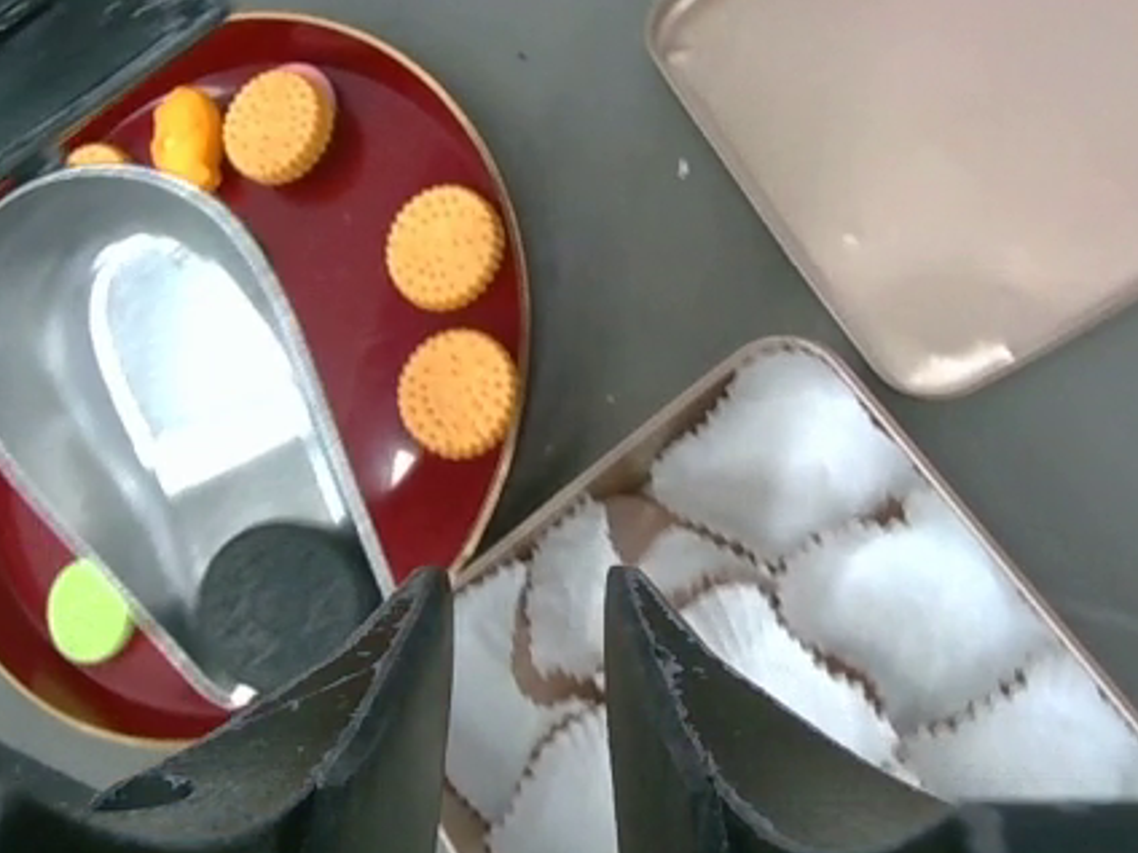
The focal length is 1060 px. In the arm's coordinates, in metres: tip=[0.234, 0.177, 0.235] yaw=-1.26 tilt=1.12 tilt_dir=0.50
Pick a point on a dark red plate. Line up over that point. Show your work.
Dark red plate: at (406, 140)
Where the gripper would land: (760, 638)
Error right in the image ≈ -0.136 m
Error up in the image ≈ 0.200 m
Image right, in the arm's axes = (cos(yaw), sin(yaw)) = (cos(-1.26), sin(-1.26)) = (0.306, -0.952)
Image up, in the arm's axes = (-sin(yaw), cos(yaw)) = (0.952, 0.306)
Move = error right × image right + error up × image up = -0.136 × (0.306, -0.952) + 0.200 × (0.952, 0.306) = (0.149, 0.191) m
New position = tip + move = (0.234, 0.177) + (0.149, 0.191) = (0.383, 0.368) m
Length of the move = √(0.149² + 0.191²) = 0.242 m
Lined up already (within 0.02 m)? 0.242 ≥ 0.02, so no
